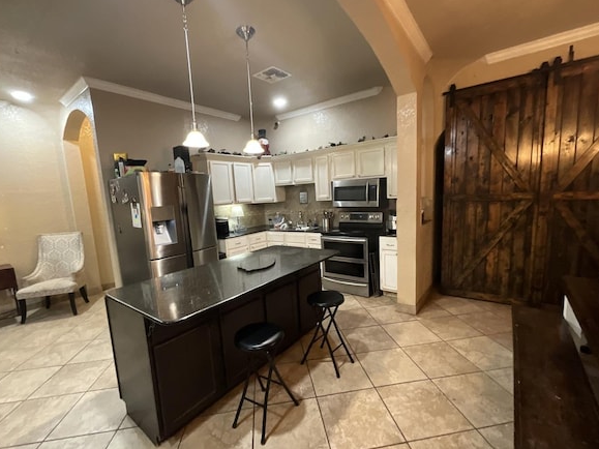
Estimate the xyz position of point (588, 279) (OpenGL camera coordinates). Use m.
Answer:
(1.92, -0.37, -1.80)

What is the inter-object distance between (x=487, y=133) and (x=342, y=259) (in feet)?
7.74

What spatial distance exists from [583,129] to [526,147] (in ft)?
1.52

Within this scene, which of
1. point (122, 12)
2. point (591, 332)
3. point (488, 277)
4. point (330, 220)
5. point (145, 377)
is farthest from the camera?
point (330, 220)

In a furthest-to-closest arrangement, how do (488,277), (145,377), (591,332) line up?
1. (488,277)
2. (145,377)
3. (591,332)

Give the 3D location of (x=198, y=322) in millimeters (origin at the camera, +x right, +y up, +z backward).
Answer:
(-677, -652, -1808)

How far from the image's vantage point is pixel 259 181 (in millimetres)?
4897

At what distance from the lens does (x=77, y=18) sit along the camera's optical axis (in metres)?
2.25

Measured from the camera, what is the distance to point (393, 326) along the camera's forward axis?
2.97m

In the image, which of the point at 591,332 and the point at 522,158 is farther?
the point at 522,158

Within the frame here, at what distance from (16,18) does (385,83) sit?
12.9 feet

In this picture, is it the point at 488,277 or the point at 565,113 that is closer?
the point at 565,113

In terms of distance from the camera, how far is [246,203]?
494 cm

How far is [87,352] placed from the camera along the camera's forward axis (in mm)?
2767

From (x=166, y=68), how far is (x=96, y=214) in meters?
2.88

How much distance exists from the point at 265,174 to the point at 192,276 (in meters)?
3.03

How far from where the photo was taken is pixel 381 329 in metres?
2.92

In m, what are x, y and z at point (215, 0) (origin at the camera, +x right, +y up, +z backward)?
(-0.65, 1.73, -2.13)

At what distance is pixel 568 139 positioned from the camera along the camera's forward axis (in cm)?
285

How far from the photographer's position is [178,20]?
2.32m

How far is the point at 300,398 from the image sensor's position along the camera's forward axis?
200 cm

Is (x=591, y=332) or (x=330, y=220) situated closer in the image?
(x=591, y=332)

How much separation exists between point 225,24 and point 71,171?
11.8ft
